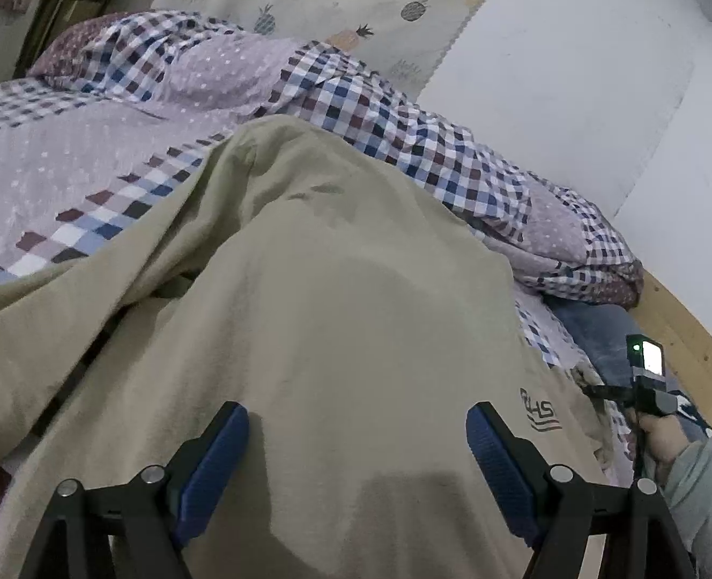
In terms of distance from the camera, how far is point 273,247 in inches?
6.67

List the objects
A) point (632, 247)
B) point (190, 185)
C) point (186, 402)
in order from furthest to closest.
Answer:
point (632, 247)
point (190, 185)
point (186, 402)

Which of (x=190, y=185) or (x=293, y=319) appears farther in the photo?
(x=190, y=185)

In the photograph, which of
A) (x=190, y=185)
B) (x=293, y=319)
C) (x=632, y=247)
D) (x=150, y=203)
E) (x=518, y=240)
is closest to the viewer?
(x=293, y=319)

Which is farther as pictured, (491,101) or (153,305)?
(491,101)

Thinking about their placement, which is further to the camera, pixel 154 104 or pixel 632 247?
pixel 632 247

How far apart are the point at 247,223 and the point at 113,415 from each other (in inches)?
5.86

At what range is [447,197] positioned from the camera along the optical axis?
2.124 feet

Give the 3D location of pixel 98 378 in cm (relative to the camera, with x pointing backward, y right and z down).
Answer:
(-10.4, -10.8, 3.4)

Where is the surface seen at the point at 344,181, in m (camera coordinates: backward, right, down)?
(-0.260, -0.009, -0.088)

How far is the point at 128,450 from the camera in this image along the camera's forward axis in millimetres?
86

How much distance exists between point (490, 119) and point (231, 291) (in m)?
1.18

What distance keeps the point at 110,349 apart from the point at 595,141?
5.099 feet

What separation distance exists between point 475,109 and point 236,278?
1.15 meters

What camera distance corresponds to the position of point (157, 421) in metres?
0.10

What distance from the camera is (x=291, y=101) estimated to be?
0.53 m

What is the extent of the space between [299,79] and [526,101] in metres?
0.90

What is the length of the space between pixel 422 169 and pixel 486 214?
0.540 ft

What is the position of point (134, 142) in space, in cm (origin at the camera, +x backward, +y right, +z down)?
(-31.9, -27.6, -19.3)

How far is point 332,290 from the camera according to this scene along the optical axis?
15.9cm

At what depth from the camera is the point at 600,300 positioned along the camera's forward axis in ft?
2.80

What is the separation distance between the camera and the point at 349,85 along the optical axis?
55.7 cm

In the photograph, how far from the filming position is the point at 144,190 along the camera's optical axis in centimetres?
25.5
